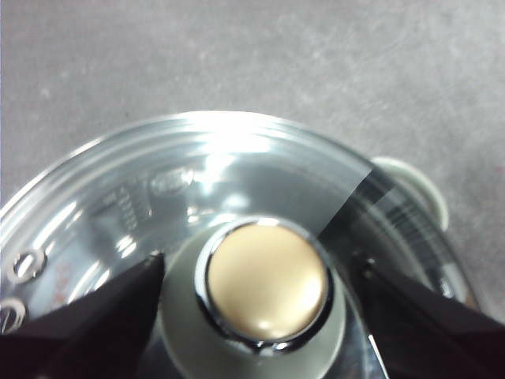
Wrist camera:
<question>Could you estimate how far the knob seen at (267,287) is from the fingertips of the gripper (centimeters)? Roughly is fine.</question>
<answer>Distance is 2 cm.</answer>
